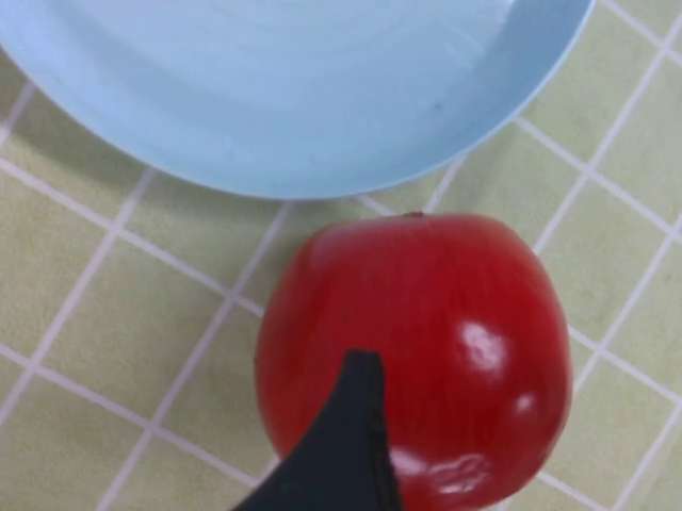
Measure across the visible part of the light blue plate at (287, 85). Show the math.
Actual span ≈ 13.0 cm
Edge pixels: (52, 100), (529, 100)
Apparent span = 529 - 52 = 477 px
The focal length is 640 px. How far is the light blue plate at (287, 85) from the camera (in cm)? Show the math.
Depth = focal length · actual span / apparent span = 640 · 13.0 / 477 = 17.4 cm
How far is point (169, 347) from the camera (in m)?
0.198
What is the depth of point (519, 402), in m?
0.139
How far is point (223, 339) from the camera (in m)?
0.200
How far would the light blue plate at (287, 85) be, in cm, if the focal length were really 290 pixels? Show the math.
Depth = focal length · actual span / apparent span = 290 · 13.0 / 477 = 7.9 cm
